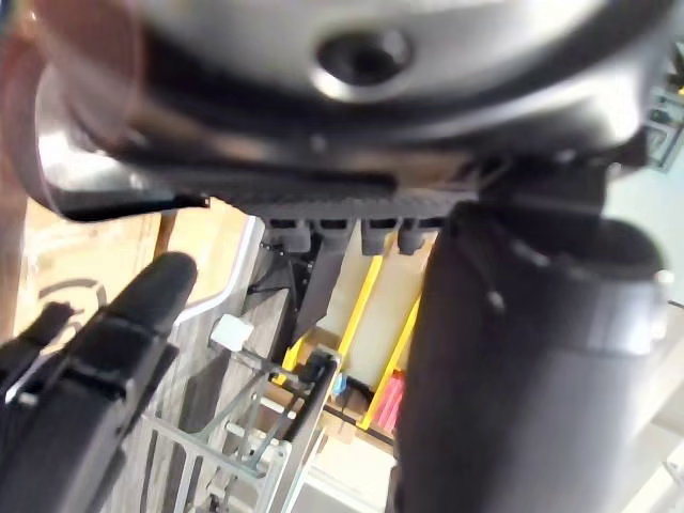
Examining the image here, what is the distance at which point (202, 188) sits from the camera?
6.2 cm

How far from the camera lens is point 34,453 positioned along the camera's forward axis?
0.250 feet

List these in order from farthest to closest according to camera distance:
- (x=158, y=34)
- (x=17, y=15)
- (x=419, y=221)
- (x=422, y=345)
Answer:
(x=17, y=15), (x=419, y=221), (x=422, y=345), (x=158, y=34)

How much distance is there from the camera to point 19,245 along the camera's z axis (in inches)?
10.84

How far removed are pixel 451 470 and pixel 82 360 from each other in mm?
103

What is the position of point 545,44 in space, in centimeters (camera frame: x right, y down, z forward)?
(2.3, -2.8, 3.9)

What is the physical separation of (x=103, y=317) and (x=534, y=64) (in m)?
0.14

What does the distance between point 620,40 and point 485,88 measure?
0.053 ft

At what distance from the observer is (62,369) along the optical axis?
0.294 feet

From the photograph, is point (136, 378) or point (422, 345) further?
point (136, 378)

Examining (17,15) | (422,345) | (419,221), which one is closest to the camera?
(422,345)

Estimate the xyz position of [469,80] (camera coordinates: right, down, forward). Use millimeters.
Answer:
(15, -25, 42)

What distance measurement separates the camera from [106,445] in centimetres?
8.8

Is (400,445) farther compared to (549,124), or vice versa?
(400,445)

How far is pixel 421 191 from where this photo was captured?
0.06 meters

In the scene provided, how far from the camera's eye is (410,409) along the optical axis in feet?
0.21

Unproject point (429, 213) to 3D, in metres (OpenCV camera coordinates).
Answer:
(0.019, -0.016, 0.085)

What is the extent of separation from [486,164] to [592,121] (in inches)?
0.57

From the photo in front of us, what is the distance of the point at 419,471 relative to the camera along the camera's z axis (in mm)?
60

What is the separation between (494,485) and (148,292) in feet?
0.39

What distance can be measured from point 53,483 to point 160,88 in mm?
95

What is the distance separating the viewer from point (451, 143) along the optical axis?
49mm

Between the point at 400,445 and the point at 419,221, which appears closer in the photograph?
the point at 400,445
